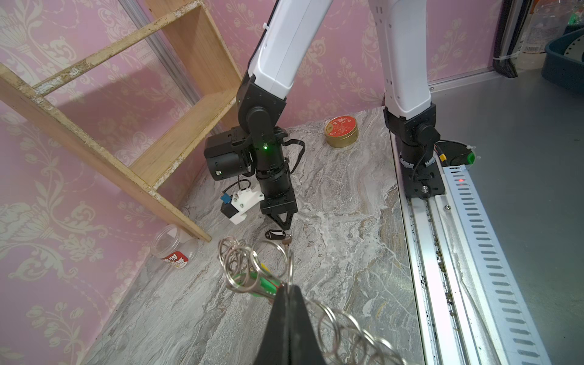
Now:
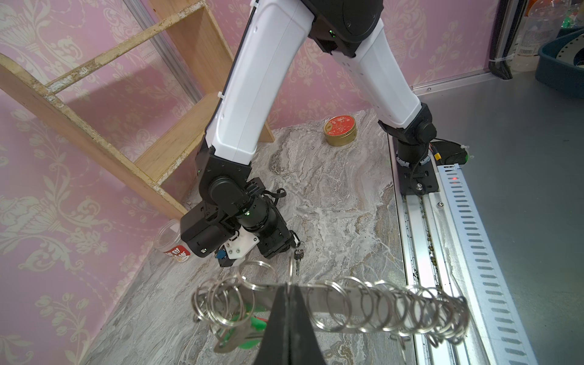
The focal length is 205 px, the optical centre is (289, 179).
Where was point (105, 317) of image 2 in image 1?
[101, 326]
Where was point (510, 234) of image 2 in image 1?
[522, 238]
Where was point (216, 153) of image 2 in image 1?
moved
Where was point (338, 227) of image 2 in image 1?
[341, 232]
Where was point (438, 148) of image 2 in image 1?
[443, 149]
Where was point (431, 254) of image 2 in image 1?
[439, 259]
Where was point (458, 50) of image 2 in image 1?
[461, 49]
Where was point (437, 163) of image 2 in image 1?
[442, 165]
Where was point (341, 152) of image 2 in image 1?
[342, 154]
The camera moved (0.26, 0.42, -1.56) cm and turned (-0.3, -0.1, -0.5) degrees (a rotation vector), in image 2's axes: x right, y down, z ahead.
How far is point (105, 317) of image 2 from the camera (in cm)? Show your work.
Same point in image 1: (101, 326)
Lens distortion: small, but non-square pixels can throw off triangulation
Estimated depth ≈ 55.1 cm
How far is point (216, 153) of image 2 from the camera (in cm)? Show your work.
Same point in image 1: it moved, so can't triangulate
Estimated depth ≈ 25.0 cm
